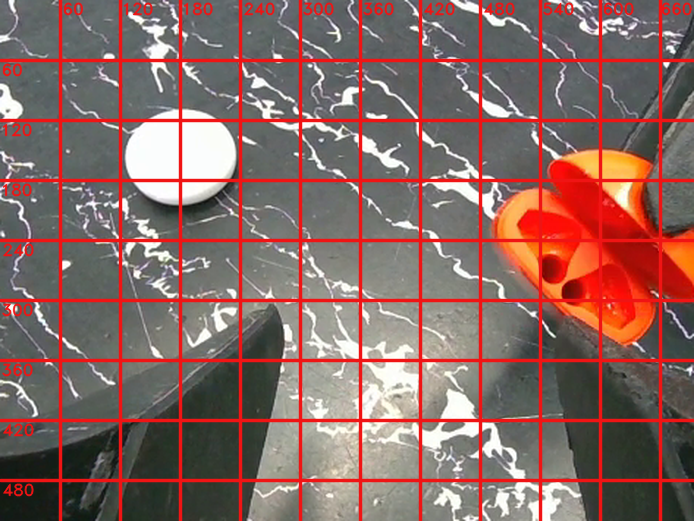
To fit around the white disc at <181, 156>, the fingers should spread 50 millimeters.
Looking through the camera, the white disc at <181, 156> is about 269 millimeters away.
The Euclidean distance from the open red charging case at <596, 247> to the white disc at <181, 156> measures 204 millimeters.
